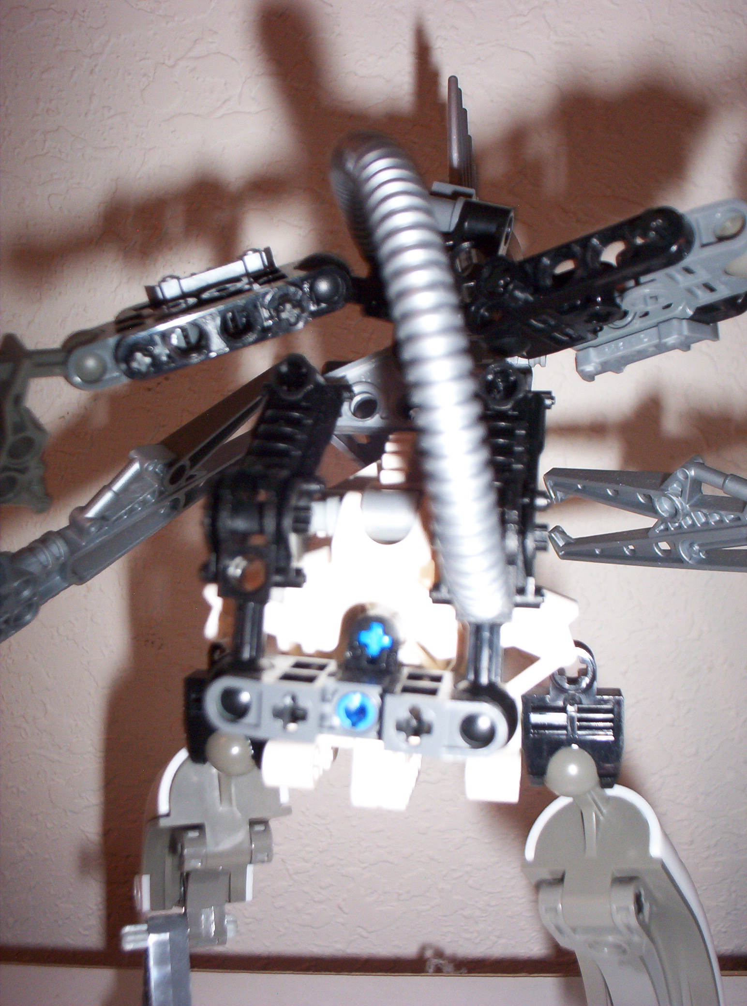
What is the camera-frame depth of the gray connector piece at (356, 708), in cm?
14.2
